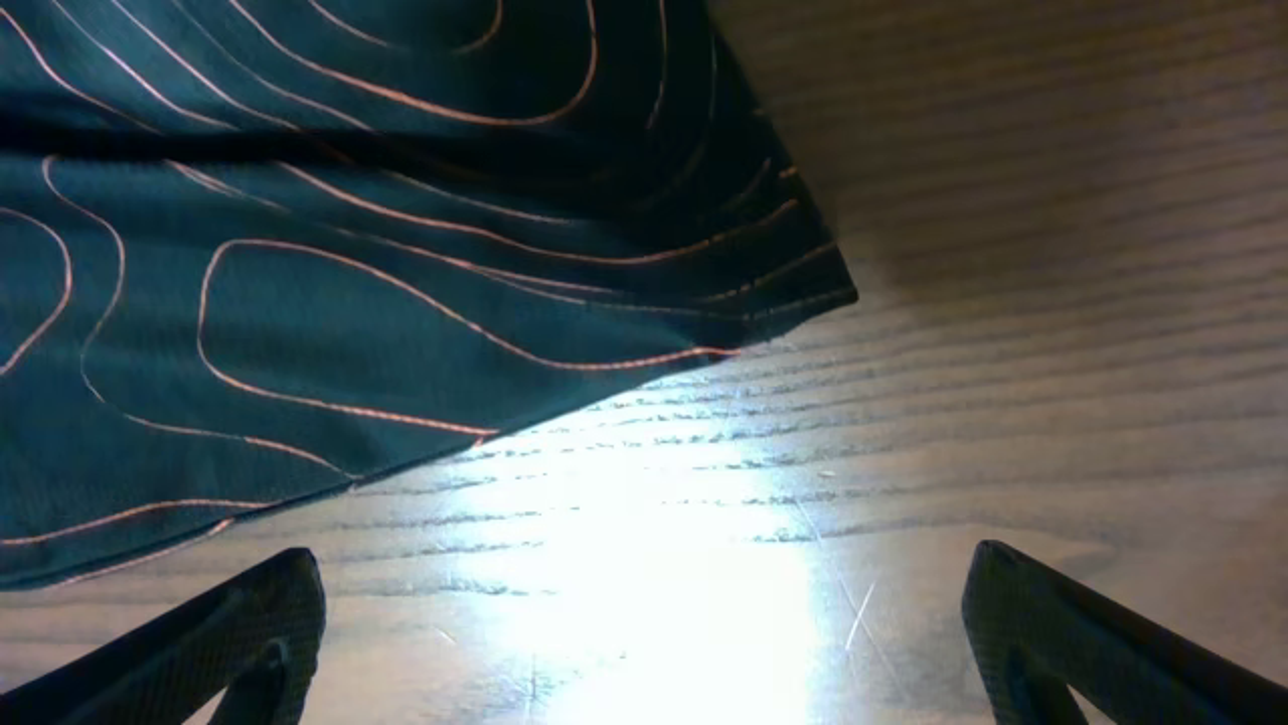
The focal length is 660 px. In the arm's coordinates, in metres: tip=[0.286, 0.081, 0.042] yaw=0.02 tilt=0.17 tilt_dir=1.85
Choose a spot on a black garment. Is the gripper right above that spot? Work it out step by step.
Black garment: at (391, 220)
Where the gripper would land: (650, 450)
Offset right in the picture ≈ -0.054 m
Offset up in the picture ≈ 0.051 m
Picture right, in the arm's axes = (cos(yaw), sin(yaw)) = (cos(0.02), sin(0.02)) = (1.000, 0.020)
Picture up, in the arm's axes = (-sin(yaw), cos(yaw)) = (-0.020, 1.000)
Move = offset right × picture right + offset up × picture up = -0.054 × (1.000, 0.020) + 0.051 × (-0.020, 1.000) = (-0.055, 0.050) m
Target = tip + move = (0.286, 0.081) + (-0.055, 0.050) = (0.231, 0.131) m
Length of the move = √((-0.055)² + 0.050²) = 0.074 m
Lined up (within 0.02 m)? 0.074 ≥ 0.02, so no
